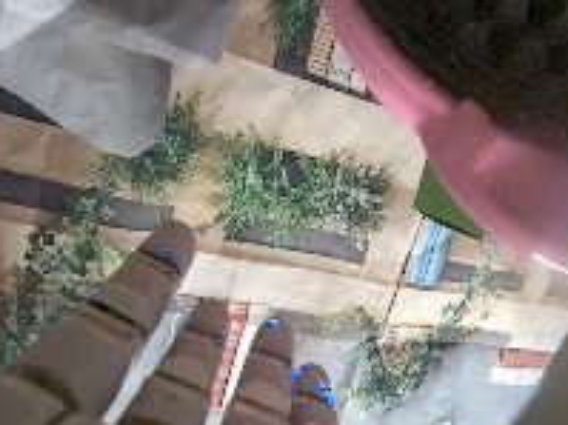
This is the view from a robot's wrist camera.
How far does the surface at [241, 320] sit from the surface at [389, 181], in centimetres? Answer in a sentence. The estimated distance from the surface at [241, 320] to the surface at [389, 181] is 25.5 centimetres.
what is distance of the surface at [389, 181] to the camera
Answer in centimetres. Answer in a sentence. Measured from the camera, the surface at [389, 181] is 84.0 centimetres away.
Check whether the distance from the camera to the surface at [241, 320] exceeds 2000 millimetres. no
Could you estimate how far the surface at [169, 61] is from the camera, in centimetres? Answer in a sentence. The surface at [169, 61] appears at a camera distance of 66.7 centimetres.
